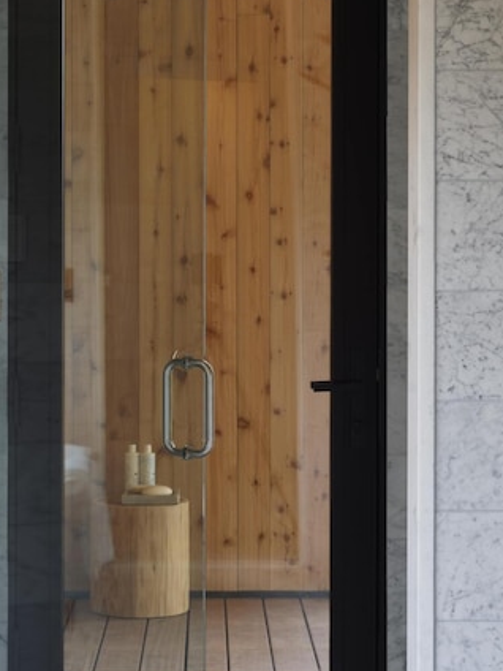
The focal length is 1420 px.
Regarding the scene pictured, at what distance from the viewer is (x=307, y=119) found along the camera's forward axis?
379cm

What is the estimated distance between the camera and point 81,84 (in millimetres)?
3024

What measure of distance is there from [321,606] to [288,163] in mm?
1191

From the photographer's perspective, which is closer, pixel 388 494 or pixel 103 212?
pixel 103 212

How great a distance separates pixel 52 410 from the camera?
298 centimetres

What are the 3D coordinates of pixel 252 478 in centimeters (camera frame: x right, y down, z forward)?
(0, 39, 384)

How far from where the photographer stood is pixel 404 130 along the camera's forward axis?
3766 mm

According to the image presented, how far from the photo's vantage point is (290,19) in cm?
378

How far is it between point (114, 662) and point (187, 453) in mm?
502

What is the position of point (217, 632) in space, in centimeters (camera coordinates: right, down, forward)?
(-9, 79, 379)

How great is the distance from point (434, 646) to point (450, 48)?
1208 mm

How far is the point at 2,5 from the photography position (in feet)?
9.39

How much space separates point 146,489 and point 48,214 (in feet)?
2.23

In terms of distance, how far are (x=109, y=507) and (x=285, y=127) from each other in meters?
1.21

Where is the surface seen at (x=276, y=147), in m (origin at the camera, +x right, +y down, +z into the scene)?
(0.06, -0.50, 3.79)

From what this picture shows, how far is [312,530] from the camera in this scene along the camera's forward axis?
3.83m

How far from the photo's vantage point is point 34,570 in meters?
2.95

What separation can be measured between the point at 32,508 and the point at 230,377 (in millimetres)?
1004

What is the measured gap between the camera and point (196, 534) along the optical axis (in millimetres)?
3336

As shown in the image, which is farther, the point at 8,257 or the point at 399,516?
the point at 399,516

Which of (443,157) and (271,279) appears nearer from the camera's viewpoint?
(443,157)
